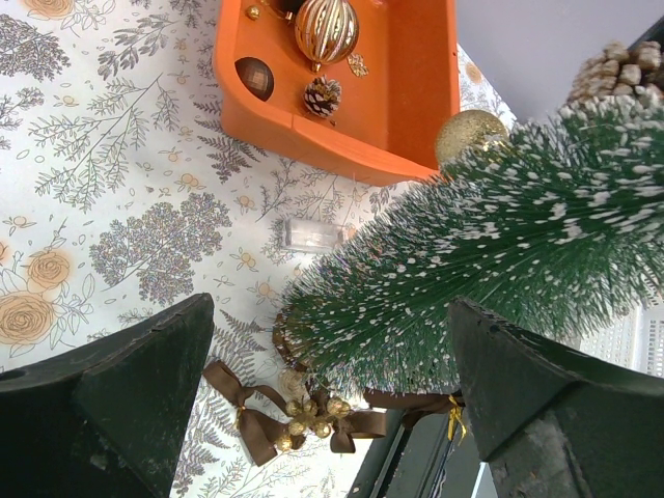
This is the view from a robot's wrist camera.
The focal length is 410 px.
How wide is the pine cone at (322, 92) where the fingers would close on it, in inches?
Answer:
1.6
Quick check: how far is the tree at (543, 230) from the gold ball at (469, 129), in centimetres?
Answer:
9.3
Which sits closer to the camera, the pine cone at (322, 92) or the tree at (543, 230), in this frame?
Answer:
tree
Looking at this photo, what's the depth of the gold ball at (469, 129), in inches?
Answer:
8.2
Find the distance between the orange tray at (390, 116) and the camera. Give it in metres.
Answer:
0.549
